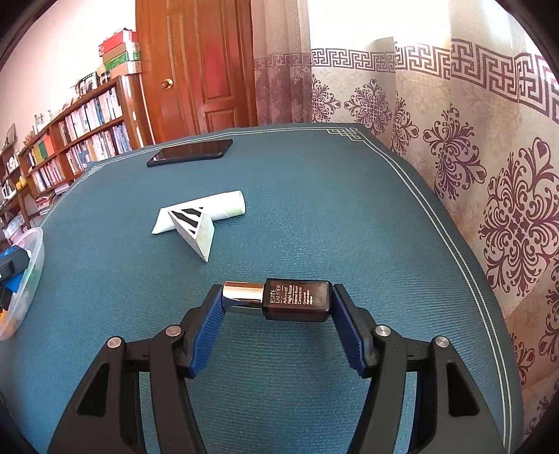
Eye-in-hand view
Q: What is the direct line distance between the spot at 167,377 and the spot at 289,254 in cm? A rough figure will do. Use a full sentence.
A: In the real scene, the spot at 167,377 and the spot at 289,254 are separated by 13 cm, point to point.
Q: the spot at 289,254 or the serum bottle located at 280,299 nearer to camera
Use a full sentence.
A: Depth-wise, of the spot at 289,254 and the serum bottle located at 280,299, the nearer is the serum bottle located at 280,299.
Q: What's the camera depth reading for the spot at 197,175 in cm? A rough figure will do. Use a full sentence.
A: From the viewpoint of this photo, the spot at 197,175 is 30 cm away.
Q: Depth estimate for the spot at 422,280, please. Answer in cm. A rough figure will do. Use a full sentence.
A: From the lens, the spot at 422,280 is about 14 cm away.
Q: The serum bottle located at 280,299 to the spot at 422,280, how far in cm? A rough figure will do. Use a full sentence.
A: The direct distance between the serum bottle located at 280,299 and the spot at 422,280 works out to 12 cm.
